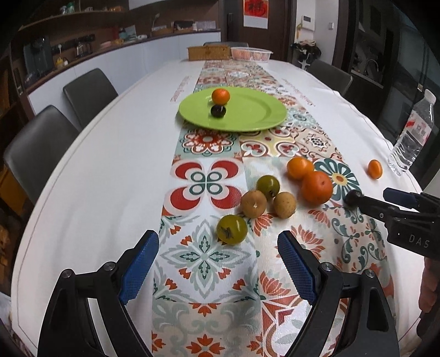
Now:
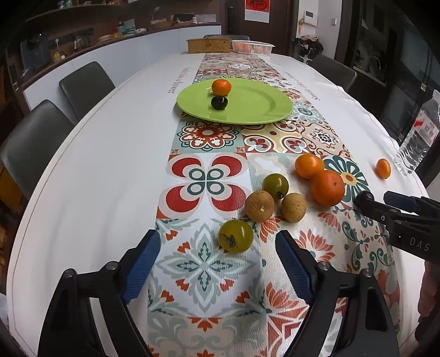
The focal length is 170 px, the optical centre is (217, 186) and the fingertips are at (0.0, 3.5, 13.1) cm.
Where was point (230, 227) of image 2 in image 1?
[227, 221]
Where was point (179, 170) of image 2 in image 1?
[182, 173]
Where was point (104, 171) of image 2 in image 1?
[111, 175]
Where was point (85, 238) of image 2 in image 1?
[93, 235]
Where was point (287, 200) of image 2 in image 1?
[278, 198]
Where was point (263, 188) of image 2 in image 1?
[257, 188]
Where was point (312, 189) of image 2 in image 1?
[303, 188]
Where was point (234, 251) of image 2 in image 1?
[230, 243]
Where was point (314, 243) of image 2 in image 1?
[304, 237]
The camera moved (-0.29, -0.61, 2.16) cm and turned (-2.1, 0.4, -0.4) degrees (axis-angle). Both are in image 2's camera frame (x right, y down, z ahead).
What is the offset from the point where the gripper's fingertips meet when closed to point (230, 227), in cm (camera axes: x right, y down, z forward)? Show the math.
Match in image 1: (227, 221)
Lens distortion: too large to triangulate
Depth by eye ≈ 12.7 cm
Right of the camera = (x − centre x) × depth / focal length = (230 − 217) × 12.7 / 170 = 1.0 cm
Down from the camera = (y − centre y) × depth / focal length = (227 − 186) × 12.7 / 170 = 3.1 cm
From the fingertips = (right, down, depth) − fingertips = (1.0, 3.1, 12.7) − (0.0, 3.5, 13.1) = (1.0, -0.4, -0.4) cm
Between the fingers? yes
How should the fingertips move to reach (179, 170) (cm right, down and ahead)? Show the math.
Match in image 1: (182, 173)
Lens distortion: small
Corrected for the turn = (182, 173) rotated by (2.1, -0.4, 0.4) degrees = (181, 166)
Disparity in y = 166 − 170 = -4 px, too small to triangulate
Depth by eye ≈ 19.5 cm
Right of the camera ≈ -4.5 cm
Down from the camera ≈ -1.9 cm
From the fingertips = (right, down, depth) − fingertips = (-4.5, -1.9, 19.5) − (0.0, 3.5, 13.1) = (-4.5, -5.4, 6.4) cm
Between the fingers? no
